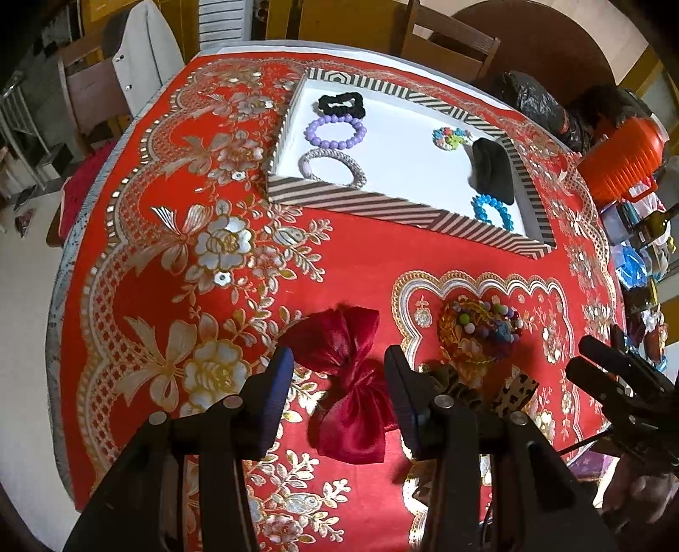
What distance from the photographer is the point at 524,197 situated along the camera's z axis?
0.288 metres

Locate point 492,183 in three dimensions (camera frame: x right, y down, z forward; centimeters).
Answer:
(18.8, -12.6, 26.5)

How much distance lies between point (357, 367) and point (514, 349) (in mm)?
175

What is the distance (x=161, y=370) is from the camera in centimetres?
14.9

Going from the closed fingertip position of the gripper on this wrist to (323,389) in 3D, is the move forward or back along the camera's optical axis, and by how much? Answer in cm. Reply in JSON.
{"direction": "forward", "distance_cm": 4.1}

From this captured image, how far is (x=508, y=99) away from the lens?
1.936 feet

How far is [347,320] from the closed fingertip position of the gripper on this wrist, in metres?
0.049

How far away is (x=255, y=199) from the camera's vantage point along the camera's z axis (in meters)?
0.211

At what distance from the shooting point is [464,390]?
0.169m

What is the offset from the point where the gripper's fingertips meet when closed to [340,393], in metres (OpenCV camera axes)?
(0.000, 0.041, 0.042)

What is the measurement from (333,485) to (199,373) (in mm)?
125

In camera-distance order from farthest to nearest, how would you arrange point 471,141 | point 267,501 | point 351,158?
point 471,141, point 351,158, point 267,501

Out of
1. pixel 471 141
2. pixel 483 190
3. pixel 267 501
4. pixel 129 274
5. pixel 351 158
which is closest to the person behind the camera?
pixel 267 501

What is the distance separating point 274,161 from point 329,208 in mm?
61

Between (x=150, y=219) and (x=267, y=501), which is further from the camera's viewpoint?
(x=150, y=219)

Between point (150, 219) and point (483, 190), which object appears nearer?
point (150, 219)

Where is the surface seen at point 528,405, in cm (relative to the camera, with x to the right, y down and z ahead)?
(19.7, 12.5, 19.8)

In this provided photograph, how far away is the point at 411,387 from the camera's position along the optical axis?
8.6 cm

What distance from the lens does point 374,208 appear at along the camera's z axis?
0.694 feet

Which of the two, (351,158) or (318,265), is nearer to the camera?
(318,265)

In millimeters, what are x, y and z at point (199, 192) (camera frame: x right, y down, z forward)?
(-129, -85, 203)

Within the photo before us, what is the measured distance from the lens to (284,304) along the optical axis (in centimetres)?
18.7

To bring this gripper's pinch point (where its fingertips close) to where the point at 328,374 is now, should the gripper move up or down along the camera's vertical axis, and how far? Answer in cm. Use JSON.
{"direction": "down", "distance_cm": 2.5}

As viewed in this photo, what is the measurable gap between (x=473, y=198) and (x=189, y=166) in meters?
0.318

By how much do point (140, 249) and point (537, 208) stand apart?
45.2cm

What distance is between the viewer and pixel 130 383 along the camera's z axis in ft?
0.454

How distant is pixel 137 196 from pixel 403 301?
270mm
